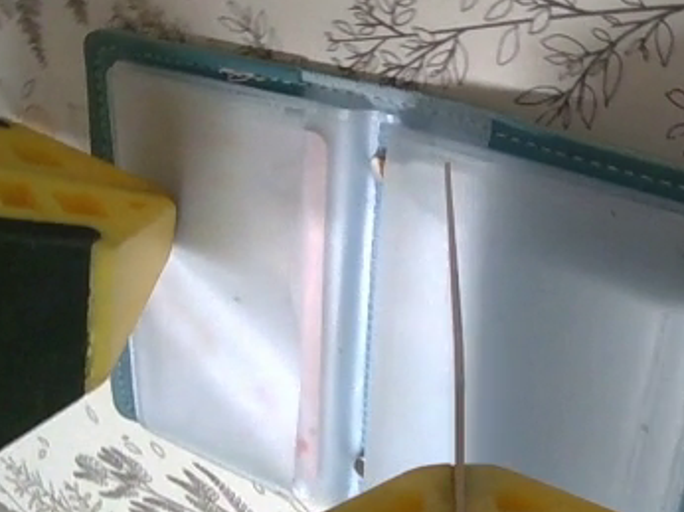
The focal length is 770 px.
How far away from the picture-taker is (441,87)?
140 mm

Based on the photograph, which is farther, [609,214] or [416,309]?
[416,309]

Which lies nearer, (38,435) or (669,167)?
(669,167)

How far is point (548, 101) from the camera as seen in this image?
130 mm

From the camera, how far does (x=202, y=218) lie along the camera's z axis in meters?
0.173

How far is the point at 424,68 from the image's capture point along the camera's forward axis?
14.1 cm

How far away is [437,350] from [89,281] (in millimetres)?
66

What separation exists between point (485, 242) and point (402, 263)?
1.8 cm

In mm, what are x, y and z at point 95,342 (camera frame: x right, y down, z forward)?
(-45, 16, 151)

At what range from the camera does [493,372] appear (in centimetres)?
14.8

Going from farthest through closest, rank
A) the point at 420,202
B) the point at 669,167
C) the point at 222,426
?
1. the point at 222,426
2. the point at 420,202
3. the point at 669,167

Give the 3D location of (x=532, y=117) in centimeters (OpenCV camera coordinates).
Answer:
(3.4, -2.4, 13.3)

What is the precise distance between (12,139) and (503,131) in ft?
0.320

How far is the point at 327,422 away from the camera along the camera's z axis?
0.173 m

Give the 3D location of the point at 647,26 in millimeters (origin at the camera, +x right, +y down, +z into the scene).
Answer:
(49, -37, 116)

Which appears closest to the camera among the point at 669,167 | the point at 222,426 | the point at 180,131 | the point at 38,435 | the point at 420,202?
the point at 669,167

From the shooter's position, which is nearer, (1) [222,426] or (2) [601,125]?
(2) [601,125]

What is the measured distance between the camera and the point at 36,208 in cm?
14.3

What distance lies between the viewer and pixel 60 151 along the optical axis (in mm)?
168

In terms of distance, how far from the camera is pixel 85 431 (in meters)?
0.244

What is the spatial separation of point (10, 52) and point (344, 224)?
105 millimetres

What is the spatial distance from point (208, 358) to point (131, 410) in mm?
46

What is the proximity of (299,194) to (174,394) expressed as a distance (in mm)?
74
